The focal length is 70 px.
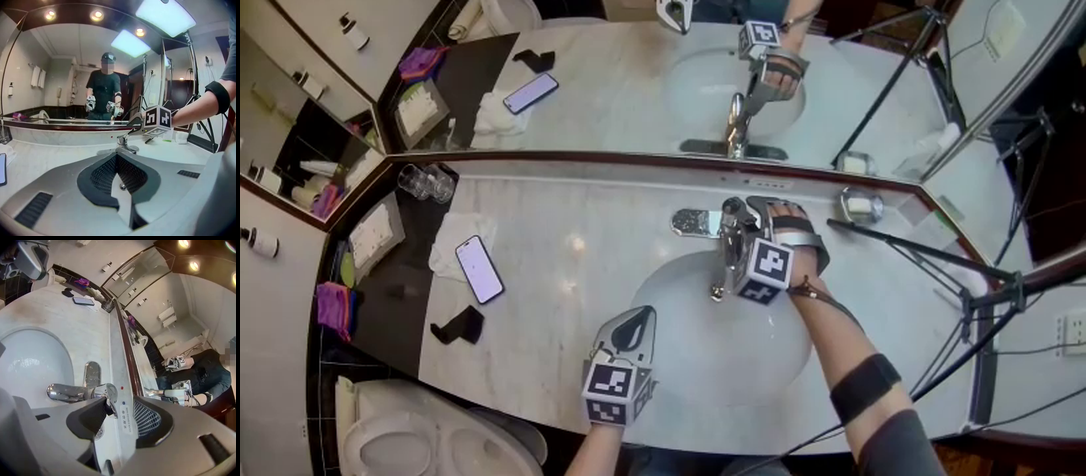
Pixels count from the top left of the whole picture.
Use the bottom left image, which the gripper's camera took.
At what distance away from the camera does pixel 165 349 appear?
4.730 feet

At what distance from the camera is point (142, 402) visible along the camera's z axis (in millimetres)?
78

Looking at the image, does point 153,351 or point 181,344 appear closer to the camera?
point 181,344

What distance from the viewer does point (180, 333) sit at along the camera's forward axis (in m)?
1.21

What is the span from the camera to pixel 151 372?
2.261ft

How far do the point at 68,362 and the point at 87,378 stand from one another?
0.09 meters

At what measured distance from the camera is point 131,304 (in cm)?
102.9

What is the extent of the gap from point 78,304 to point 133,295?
101.2 cm

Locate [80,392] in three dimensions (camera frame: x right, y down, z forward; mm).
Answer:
(-84, 77, 137)

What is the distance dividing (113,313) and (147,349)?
147.8 cm

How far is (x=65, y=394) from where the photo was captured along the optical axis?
0.328 feet

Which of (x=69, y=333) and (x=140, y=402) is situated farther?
(x=69, y=333)

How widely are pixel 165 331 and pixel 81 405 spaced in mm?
2012

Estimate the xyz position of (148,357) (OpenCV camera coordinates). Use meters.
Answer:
(0.805, -0.019, 1.736)

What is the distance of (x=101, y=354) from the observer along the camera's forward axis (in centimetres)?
32.7

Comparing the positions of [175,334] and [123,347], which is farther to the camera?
[175,334]

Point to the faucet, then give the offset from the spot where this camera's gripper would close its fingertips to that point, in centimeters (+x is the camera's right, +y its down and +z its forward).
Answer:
[78,392], offset (-8.2, 2.1, 2.6)

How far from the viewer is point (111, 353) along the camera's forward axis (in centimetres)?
36.9
